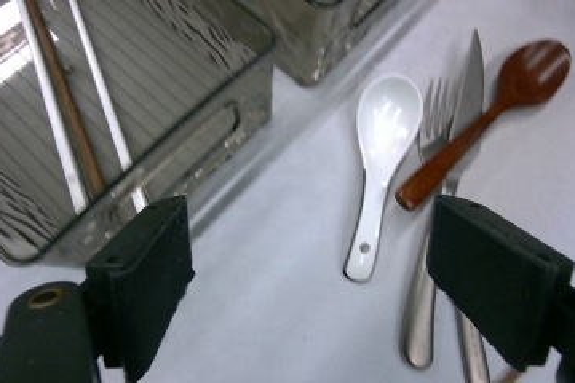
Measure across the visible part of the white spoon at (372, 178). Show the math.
Real size ≈ 13.4 cm
Endpoints: (348, 276), (399, 75)
Apparent size = √((399 - 348)² + (276 - 75)²) = 207 px
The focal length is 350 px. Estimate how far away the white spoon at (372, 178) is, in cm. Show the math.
Distance = focal length × real size / apparent size = 350 × 13.4 / 207 = 22.7 cm
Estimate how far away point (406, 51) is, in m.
0.262
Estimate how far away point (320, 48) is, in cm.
20.8
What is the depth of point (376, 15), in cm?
24.9
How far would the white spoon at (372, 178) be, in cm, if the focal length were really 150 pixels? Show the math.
Distance = focal length × real size / apparent size = 150 × 13.4 / 207 = 9.7 cm
